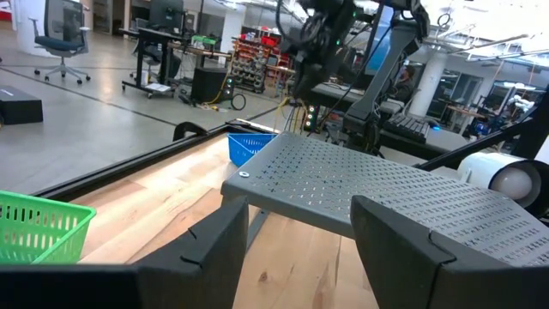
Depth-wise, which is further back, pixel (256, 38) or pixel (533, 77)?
pixel (256, 38)
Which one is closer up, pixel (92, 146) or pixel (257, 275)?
pixel (257, 275)
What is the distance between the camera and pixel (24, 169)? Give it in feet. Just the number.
6.1
